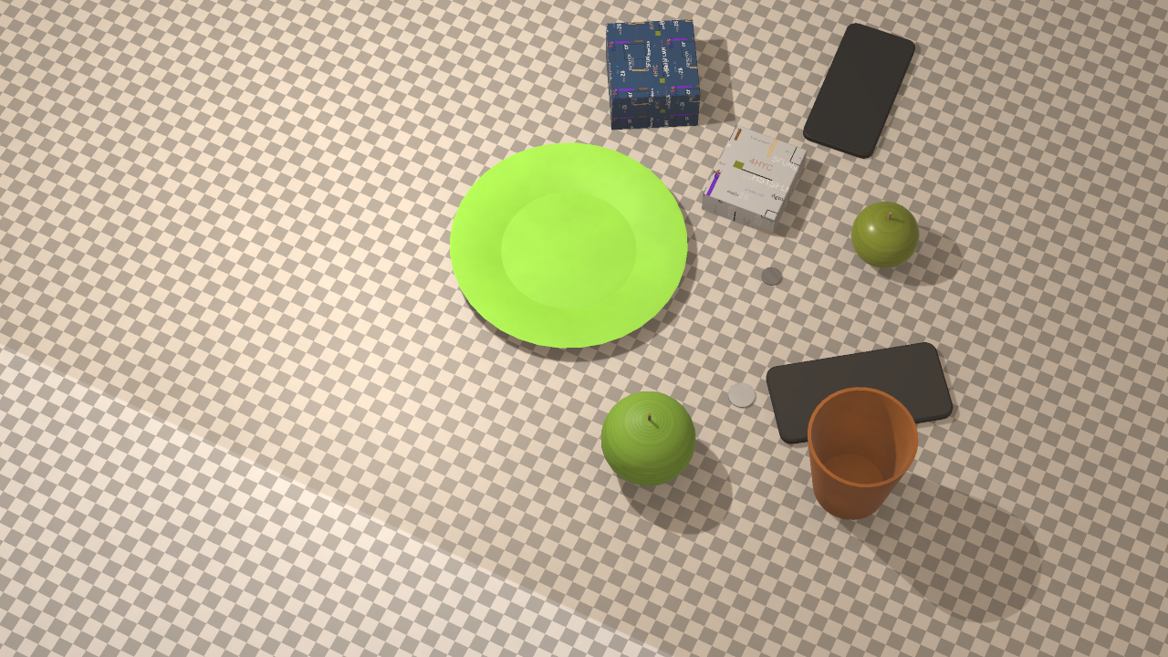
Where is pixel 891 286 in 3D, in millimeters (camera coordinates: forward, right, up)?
(1924, 281, 38)

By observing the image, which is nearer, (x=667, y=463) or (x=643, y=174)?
(x=667, y=463)

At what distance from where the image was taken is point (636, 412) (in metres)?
1.78

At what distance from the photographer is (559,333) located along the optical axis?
188.7cm

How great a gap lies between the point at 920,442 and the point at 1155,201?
345 mm

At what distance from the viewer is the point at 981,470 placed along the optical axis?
1.84 meters

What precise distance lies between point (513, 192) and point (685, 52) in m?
0.21

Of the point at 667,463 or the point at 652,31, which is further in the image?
the point at 652,31

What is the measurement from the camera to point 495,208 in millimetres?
1953

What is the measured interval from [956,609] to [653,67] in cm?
57.9

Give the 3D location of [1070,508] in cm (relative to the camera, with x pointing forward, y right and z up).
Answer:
(181.9, 42.2, -15.6)

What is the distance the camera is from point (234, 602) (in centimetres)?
178.1

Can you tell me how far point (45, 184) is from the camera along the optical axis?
197.8 cm

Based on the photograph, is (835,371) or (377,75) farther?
(377,75)

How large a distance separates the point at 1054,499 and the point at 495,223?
56.3cm

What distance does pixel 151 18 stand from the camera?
206.9cm

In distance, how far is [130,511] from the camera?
71.68 inches

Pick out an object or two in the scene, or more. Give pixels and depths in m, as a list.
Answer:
- phone (859,90): 2.016 m
- cup (859,450): 1.834 m
